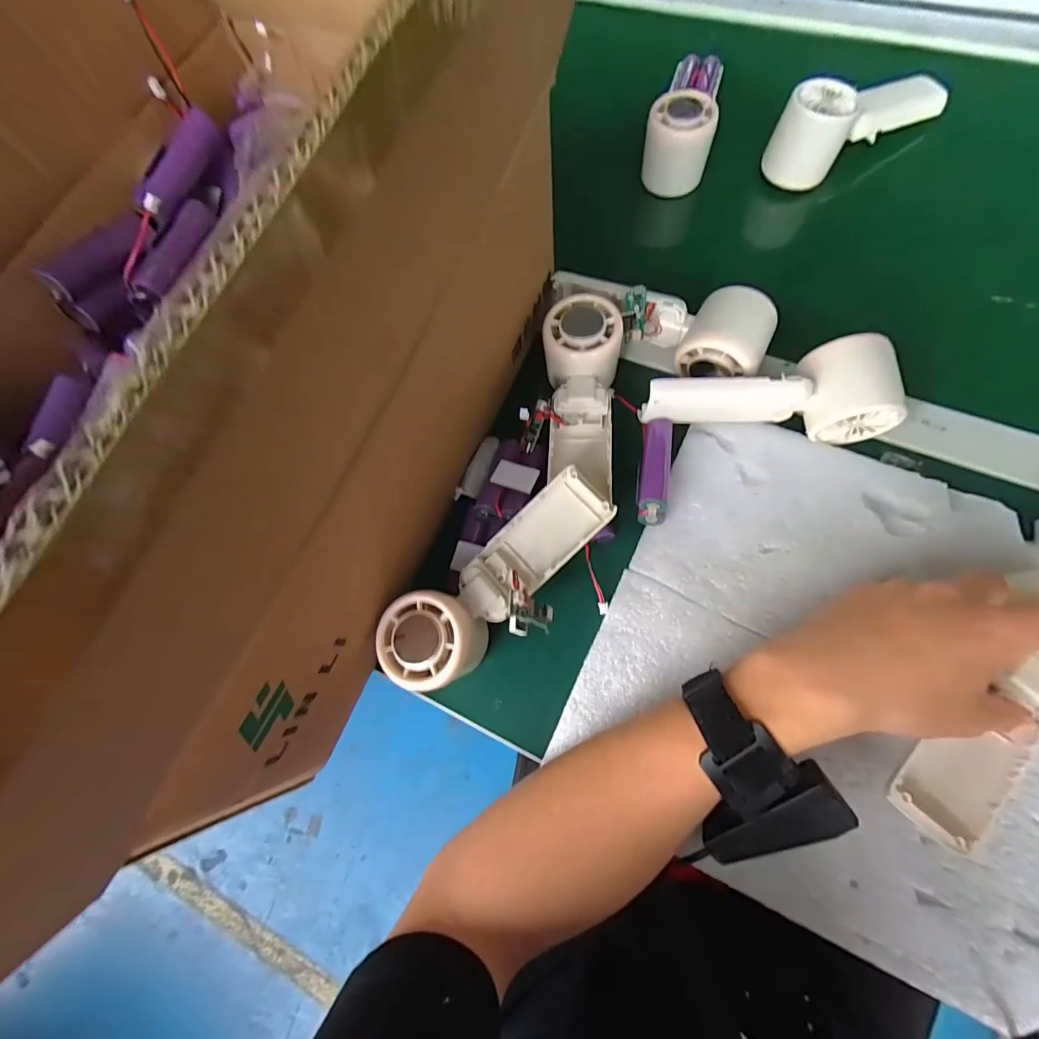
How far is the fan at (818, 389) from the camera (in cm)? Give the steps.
Edges: (640, 420), (897, 362)
Real span: about 17.9 cm
Span in the image = sqrt((897 - 640)^2 + (420 - 362)^2) = 263 px
Focal length: about 460 px
Distance = focal length * real span / span in the image = 460 * 17.9 / 263 = 31.3 cm
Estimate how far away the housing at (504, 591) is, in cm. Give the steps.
Edges: (389, 677), (612, 503)
Real span: about 17.8 cm
Span in the image = sqrt((612 - 389)^2 + (677 - 503)^2) = 283 px
Distance = focal length * real span / span in the image = 460 * 17.8 / 283 = 28.9 cm
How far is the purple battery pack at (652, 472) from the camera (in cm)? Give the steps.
Edges: (659, 418), (650, 526)
Real span: about 7.4 cm
Span in the image = sqrt((659 - 650)^2 + (526 - 418)^2) = 108 px
Distance = focal length * real span / span in the image = 460 * 7.4 / 108 = 31.5 cm
